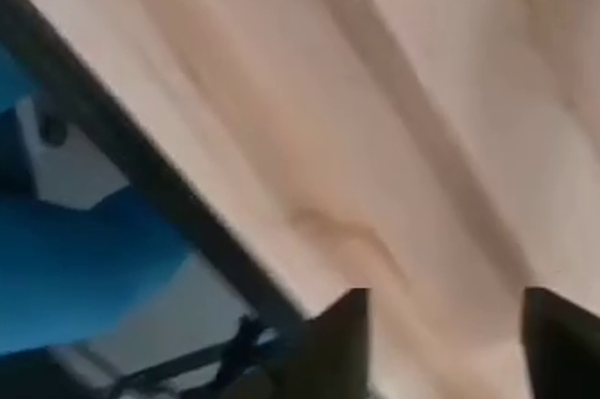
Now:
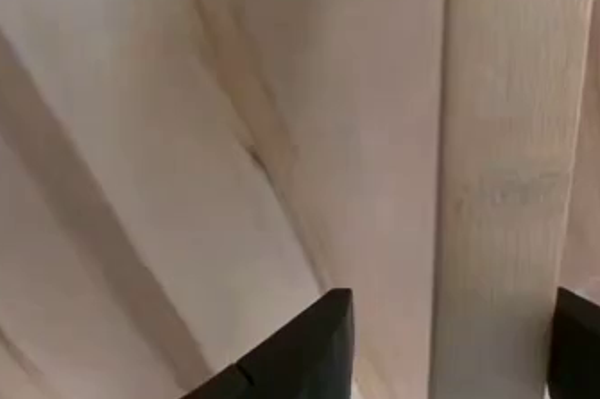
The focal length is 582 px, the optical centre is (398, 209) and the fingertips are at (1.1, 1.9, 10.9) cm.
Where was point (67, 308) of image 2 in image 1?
[433, 233]
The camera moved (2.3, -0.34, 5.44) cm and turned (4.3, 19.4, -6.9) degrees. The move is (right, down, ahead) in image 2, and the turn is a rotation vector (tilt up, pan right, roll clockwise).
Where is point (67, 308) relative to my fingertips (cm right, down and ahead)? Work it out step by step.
In image 1: (433, 233)
Lens distortion: small
Without the rotation = (433, 233) rotated by (-4.3, -19.4, 6.9) degrees = (225, 271)
Disparity in x = 225 - 67 = 158 px
Pixels from centre = 225 - 398 = -173 px
Depth = (focal length * move right - pixels from centre * move ahead) / disparity = (582 * 2.3 - (-173) * 5.44) / 158 = (1338.6 - (-941.12)) / 158 = 2279.72 / 158 = 14.4 cm
Right of the camera = (x - centre x) * depth / focal length = (67 - 398) * 14.4 / 582 = -8.2 cm
Down from the camera = (y - centre y) * depth / focal length = (308 - 209) * 14.4 / 582 = 2.4 cm
Offset = (right, down, depth) - fingertips = (-8.2, 2.4, 14.4) - (1.1, 1.9, 10.9) = (-9.3, 0.5, 3.5) cm
Between the fingers? no
